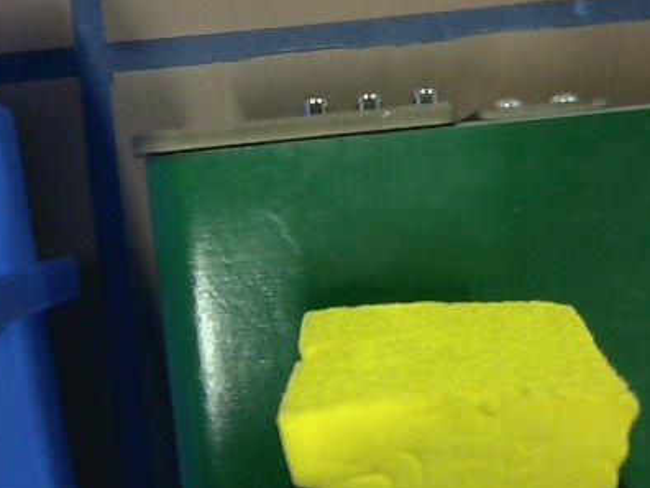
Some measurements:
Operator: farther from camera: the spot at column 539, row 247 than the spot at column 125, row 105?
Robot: no
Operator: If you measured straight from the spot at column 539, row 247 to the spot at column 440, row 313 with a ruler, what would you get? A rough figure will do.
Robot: roughly 40 millimeters
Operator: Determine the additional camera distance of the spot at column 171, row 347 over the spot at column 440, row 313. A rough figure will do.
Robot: The spot at column 171, row 347 is farther by 35 millimeters.
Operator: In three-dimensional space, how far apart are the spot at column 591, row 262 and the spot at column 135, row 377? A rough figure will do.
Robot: Close to 159 millimeters.
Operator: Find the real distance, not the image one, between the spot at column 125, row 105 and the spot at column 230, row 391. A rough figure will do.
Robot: About 115 millimeters apart.
